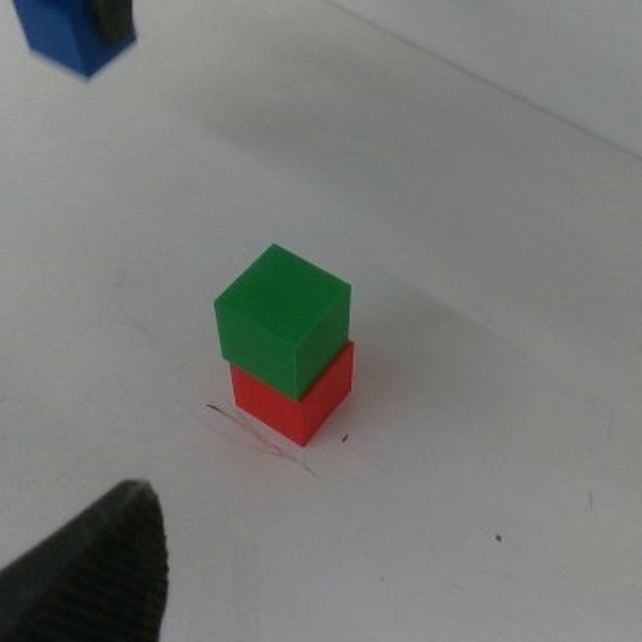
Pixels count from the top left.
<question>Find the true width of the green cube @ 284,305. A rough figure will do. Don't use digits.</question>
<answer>seven centimetres</answer>
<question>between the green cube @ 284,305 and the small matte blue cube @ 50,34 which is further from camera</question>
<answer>the small matte blue cube</answer>
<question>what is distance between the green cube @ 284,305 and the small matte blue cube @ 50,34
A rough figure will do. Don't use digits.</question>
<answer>twenty-three centimetres</answer>
